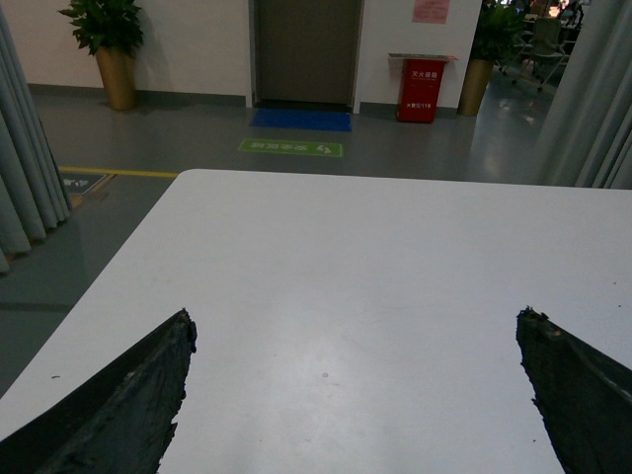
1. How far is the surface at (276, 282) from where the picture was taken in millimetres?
around 441 mm
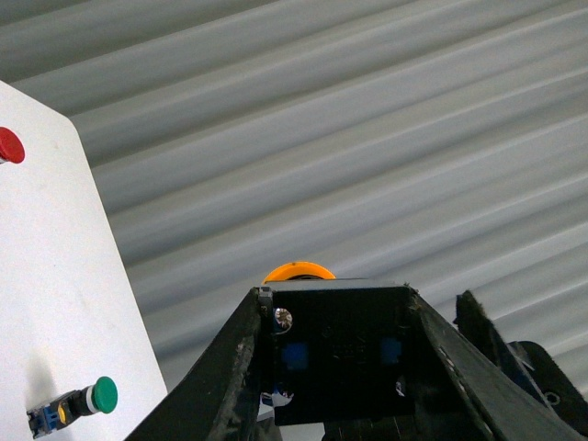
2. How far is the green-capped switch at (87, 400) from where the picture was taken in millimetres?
around 350 mm
